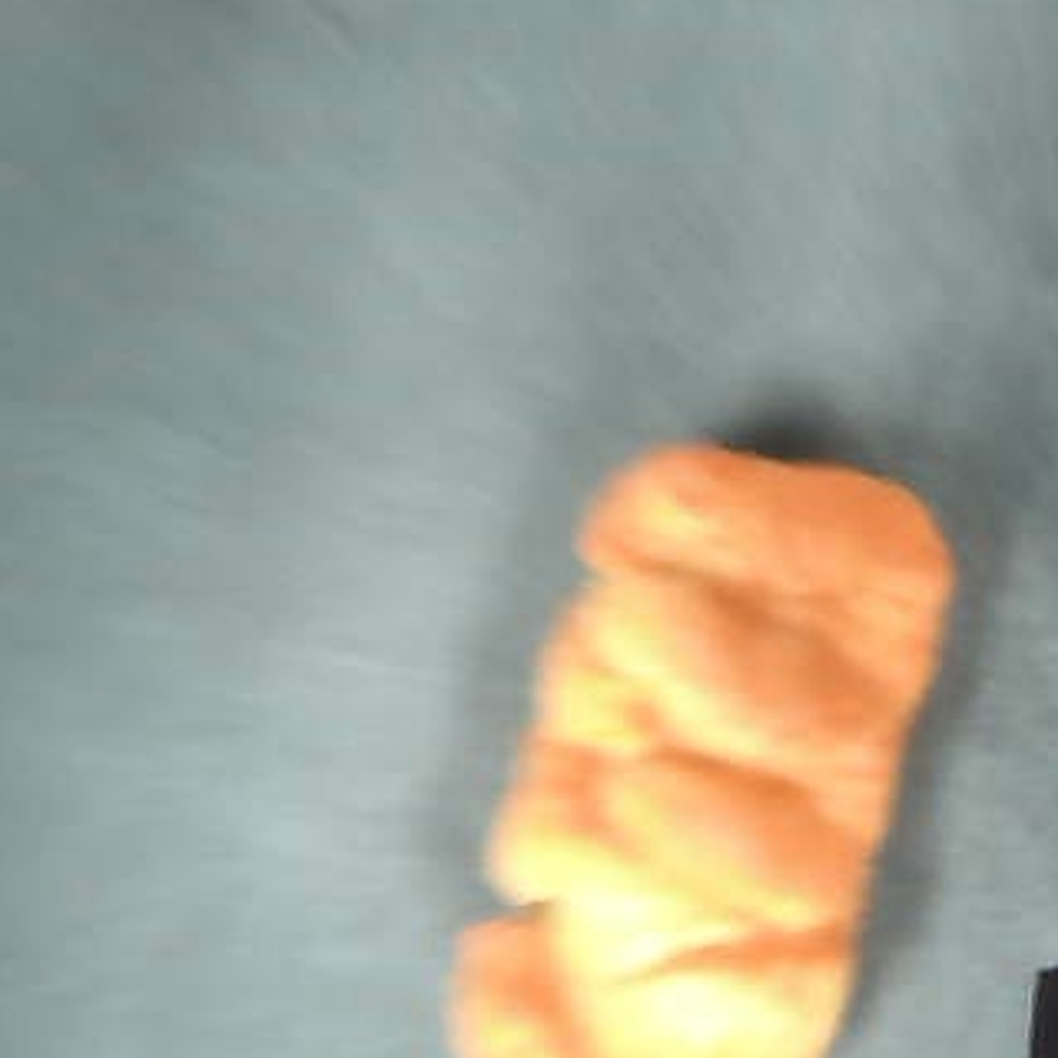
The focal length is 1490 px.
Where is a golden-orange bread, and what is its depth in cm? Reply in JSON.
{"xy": [698, 814], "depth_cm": 21.5}
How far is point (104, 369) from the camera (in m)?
0.30
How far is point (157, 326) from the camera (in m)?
0.30
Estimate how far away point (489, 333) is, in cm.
27.7
